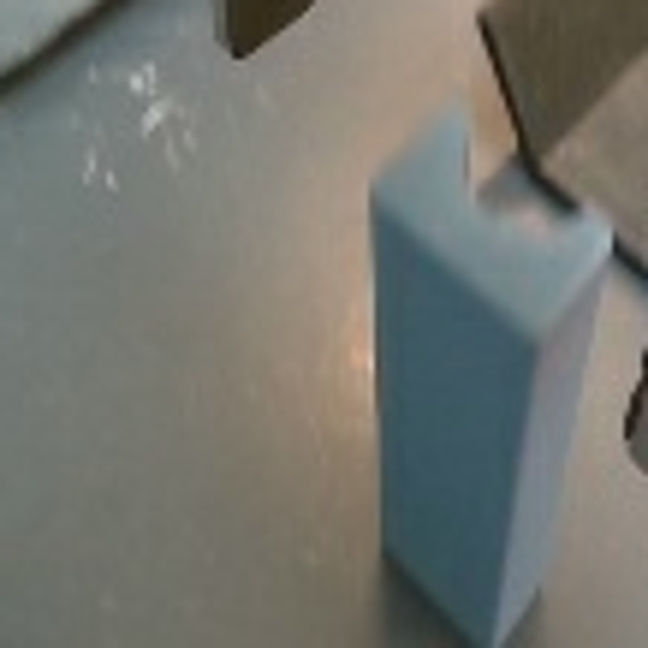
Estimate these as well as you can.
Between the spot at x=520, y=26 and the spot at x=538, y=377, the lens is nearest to the spot at x=538, y=377.
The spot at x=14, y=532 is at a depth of 25.3 centimeters.
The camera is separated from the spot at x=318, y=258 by 29.1 centimeters.
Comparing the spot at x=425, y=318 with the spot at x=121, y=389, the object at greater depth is the spot at x=121, y=389.
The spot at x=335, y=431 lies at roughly 26.2 centimeters from the camera.
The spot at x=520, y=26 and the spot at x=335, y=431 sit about 11.1 centimeters from each other.
